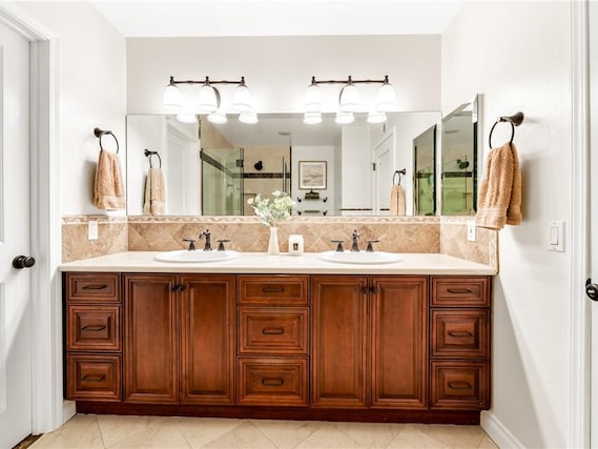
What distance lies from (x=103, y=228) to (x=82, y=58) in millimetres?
1004

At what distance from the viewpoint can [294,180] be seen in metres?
2.50

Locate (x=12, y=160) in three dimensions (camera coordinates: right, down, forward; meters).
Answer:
(-1.36, -0.30, 1.69)

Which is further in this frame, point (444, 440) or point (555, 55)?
point (444, 440)

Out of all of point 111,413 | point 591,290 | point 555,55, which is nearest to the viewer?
point 591,290

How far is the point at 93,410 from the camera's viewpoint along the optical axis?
1992 millimetres

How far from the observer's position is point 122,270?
1871 millimetres

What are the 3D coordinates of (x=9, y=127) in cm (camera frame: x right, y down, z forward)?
(-136, -45, 167)

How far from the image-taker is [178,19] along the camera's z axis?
2299mm

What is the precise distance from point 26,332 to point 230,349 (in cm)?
102

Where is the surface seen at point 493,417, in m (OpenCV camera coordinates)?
(0.98, 0.98, 1.81)

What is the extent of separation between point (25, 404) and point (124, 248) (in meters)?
1.04

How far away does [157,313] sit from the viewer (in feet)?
6.21

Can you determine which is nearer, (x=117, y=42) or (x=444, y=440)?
(x=444, y=440)

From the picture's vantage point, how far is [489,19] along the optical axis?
185 cm

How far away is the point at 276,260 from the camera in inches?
82.6

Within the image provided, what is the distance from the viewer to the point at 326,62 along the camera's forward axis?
2.48 metres

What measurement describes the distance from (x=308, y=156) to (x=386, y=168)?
543 mm

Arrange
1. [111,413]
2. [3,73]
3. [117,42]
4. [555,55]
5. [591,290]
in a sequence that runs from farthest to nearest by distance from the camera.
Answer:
[117,42]
[111,413]
[3,73]
[555,55]
[591,290]

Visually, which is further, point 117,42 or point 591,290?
point 117,42

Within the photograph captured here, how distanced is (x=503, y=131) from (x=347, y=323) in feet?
4.00

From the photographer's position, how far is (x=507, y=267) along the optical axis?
1.70 m

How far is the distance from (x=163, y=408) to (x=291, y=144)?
180 centimetres
